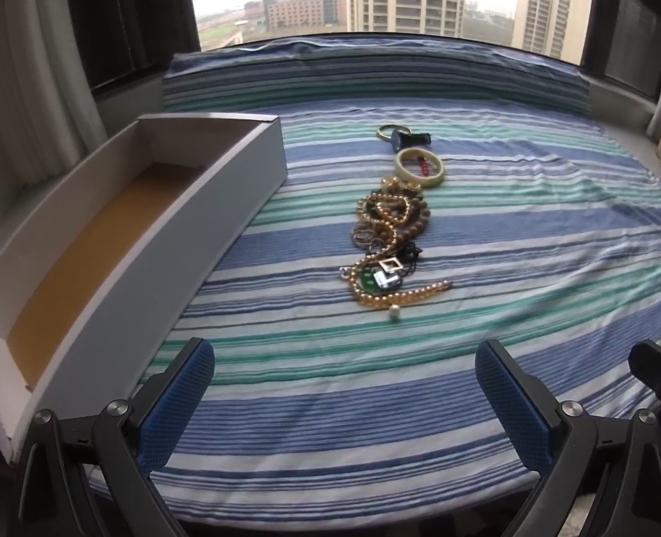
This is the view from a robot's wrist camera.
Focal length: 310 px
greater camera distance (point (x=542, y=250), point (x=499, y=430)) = point (x=542, y=250)
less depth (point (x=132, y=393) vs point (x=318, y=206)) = point (x=132, y=393)
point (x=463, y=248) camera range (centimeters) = 34.5
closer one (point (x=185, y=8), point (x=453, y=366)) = point (x=453, y=366)
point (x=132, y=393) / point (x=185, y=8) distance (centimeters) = 87.3
